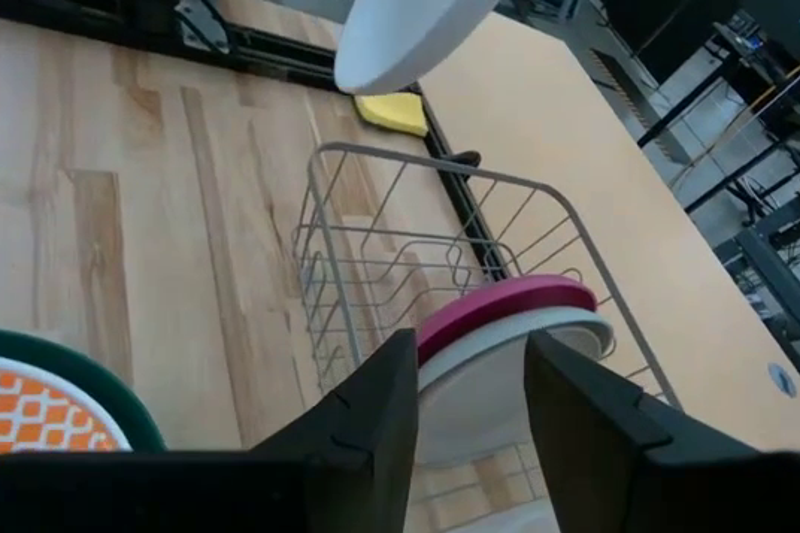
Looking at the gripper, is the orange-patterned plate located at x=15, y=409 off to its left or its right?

left

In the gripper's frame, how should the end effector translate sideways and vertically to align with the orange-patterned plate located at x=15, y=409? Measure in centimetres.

26.2 cm left, 12.5 cm down

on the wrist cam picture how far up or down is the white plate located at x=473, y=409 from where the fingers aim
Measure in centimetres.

18.9 cm down

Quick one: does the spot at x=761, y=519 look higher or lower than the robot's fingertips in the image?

lower

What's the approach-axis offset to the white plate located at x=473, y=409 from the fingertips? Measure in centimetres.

23.6 cm

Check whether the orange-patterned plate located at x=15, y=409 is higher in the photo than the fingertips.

no

